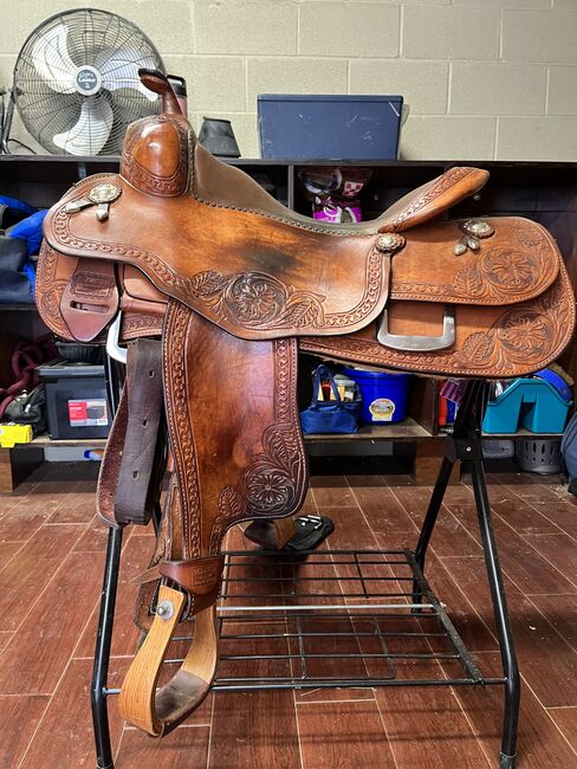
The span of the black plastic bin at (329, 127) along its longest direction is 43 cm.
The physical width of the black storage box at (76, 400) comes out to 26 cm.
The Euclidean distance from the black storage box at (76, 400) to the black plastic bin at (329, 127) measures 116 cm.
